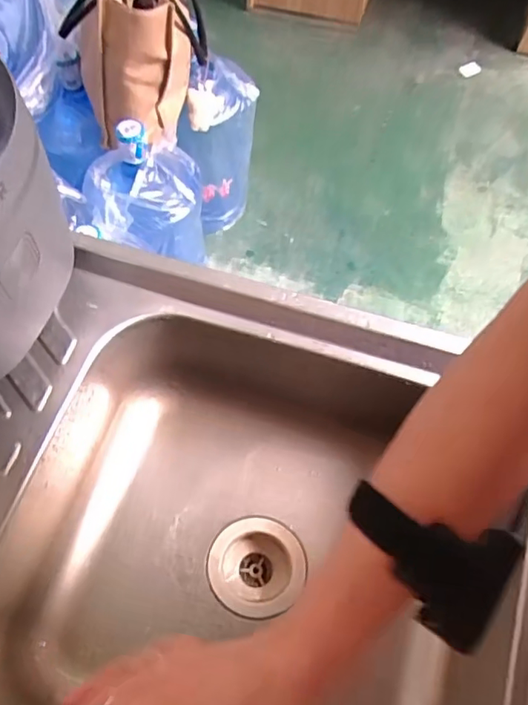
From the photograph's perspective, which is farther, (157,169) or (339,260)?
(339,260)

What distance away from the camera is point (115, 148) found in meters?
1.20

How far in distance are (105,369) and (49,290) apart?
9.5 centimetres

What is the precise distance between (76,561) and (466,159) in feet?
5.47

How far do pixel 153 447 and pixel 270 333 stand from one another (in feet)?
0.66

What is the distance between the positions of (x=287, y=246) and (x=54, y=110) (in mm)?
681

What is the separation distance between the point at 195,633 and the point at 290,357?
320 millimetres

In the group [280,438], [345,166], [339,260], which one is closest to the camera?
[280,438]

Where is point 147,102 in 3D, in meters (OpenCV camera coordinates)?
(-0.246, -0.505, 1.174)

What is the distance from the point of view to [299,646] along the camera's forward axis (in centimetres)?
26.0

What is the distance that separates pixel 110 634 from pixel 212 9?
7.310 ft

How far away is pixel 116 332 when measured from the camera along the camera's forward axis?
1.774 feet

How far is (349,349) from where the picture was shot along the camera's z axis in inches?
21.30

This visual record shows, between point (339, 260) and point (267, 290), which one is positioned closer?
point (267, 290)

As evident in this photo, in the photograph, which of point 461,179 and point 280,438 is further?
point 461,179

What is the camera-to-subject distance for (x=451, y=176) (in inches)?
68.76

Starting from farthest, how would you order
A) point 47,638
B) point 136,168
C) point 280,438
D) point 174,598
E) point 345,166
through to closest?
point 345,166 > point 136,168 > point 280,438 > point 174,598 > point 47,638

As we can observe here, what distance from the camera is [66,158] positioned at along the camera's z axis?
1226mm

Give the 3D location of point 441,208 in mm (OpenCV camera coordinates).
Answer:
(517, -410, 1714)

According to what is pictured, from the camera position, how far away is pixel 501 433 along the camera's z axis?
0.842ft

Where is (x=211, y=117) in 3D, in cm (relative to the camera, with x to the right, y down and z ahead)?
(-12.8, -53.5, 133.7)

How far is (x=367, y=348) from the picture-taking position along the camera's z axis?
0.54m

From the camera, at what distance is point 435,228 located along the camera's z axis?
1.67 m
